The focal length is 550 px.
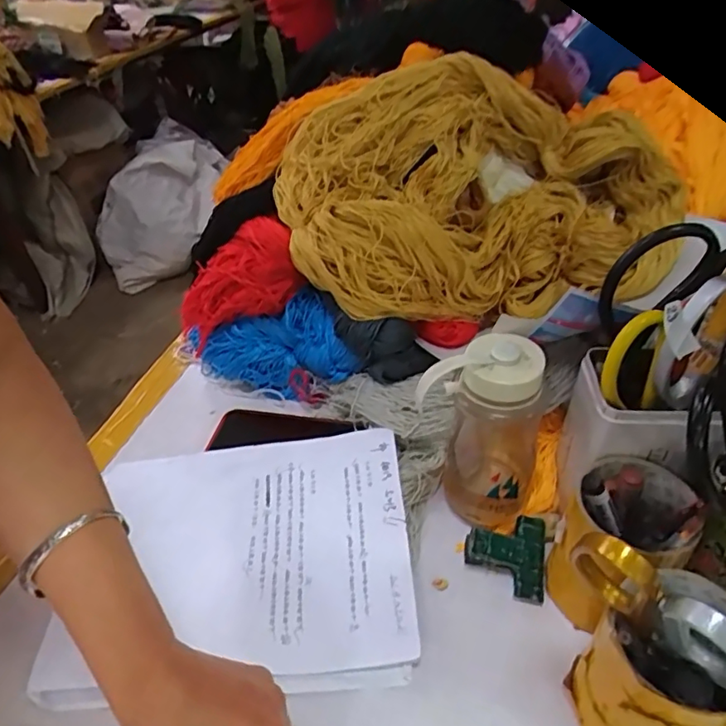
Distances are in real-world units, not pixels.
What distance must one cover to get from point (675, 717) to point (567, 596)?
14.2cm

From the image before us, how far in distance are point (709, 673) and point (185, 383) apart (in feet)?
1.899

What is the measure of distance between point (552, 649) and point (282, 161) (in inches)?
20.71

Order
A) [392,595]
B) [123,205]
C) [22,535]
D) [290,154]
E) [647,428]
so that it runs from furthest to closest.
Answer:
[123,205], [290,154], [392,595], [647,428], [22,535]

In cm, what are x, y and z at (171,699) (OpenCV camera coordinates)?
(-10.6, 18.6, 30.7)

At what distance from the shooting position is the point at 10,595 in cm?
47.3

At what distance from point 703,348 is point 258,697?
0.361m

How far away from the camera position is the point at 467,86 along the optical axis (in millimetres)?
570

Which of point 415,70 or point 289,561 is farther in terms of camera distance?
point 415,70

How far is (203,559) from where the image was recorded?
49.5 centimetres

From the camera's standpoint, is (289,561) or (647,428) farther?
(289,561)

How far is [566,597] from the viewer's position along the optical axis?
435 mm

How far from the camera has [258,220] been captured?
1.970 feet

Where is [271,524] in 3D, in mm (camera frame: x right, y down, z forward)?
(-85, 150, 516)

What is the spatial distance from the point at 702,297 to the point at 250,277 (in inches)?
16.47

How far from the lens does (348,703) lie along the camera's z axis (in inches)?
15.86

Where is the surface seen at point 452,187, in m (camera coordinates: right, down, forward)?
(0.089, -0.175, 0.552)

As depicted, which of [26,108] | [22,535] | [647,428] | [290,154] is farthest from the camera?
[26,108]

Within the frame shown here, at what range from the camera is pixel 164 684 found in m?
0.309

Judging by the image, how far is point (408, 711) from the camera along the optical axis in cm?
39.9

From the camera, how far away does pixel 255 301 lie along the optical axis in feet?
1.991

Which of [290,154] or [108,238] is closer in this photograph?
[290,154]

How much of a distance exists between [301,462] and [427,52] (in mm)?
459
